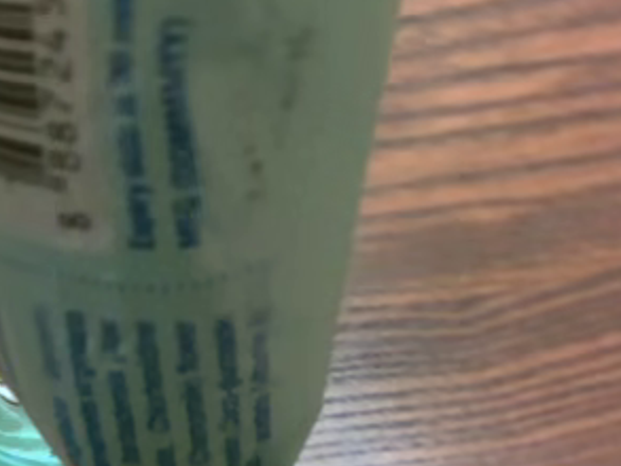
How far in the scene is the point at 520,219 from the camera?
0.550 ft

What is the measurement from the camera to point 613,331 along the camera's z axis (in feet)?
0.590

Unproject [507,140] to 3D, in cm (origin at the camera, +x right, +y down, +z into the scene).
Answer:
(4.3, -2.1, 16.2)

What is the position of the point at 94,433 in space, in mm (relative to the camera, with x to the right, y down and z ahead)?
(-24, 22, 75)

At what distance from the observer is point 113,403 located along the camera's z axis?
7.5 centimetres

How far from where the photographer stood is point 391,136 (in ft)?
0.516

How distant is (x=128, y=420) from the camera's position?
0.074 m

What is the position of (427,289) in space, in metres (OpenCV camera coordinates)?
(0.026, 0.013, 0.170)

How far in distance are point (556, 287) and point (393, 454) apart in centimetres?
5.7

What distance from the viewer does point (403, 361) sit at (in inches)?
6.89

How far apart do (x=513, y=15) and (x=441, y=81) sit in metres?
0.020

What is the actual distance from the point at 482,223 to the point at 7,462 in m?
0.131

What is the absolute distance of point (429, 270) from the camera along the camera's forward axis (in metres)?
0.168

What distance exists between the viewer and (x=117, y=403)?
7.5cm

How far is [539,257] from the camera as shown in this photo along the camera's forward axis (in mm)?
171
